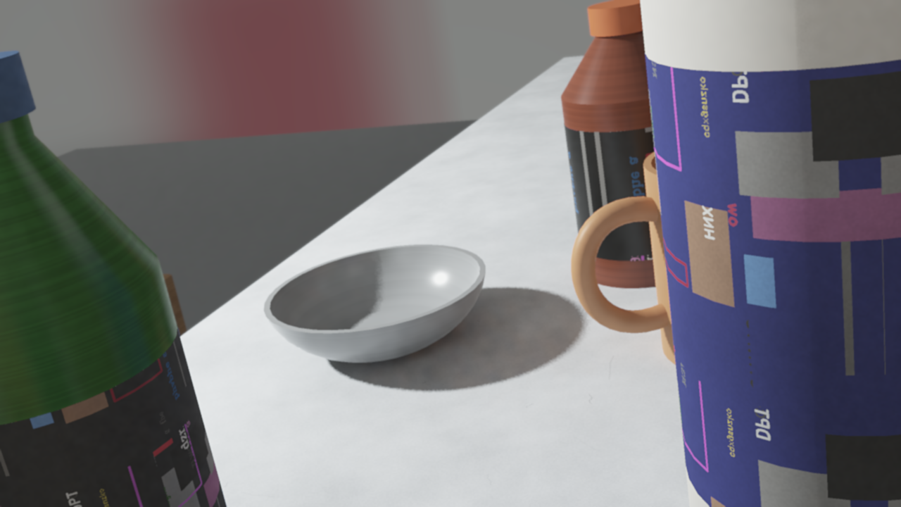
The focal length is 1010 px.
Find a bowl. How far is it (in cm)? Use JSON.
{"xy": [377, 301], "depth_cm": 52.8}
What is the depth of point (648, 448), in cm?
36.7
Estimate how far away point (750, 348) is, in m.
0.230
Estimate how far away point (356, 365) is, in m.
0.474
